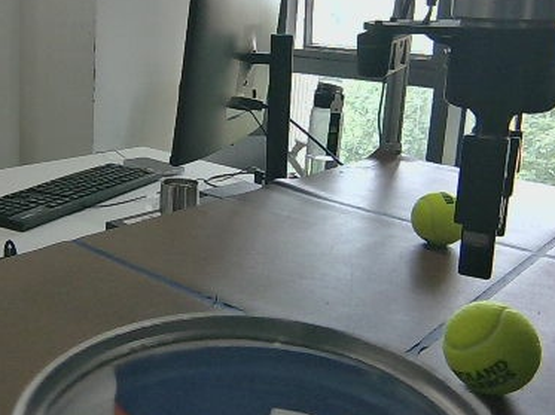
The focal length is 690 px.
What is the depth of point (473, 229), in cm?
45.0
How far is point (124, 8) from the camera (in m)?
2.458
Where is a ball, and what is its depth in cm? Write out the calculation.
Pixel: (491, 344)
Edges: (461, 378), (524, 315)
Apparent size = √((524 − 461)² + (378 − 315)²) = 89 px
Real size ≈ 6.5 cm
Depth = focal length × real size / apparent size = 690 × 6.5 / 89 = 50.4 cm
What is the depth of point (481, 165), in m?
0.439
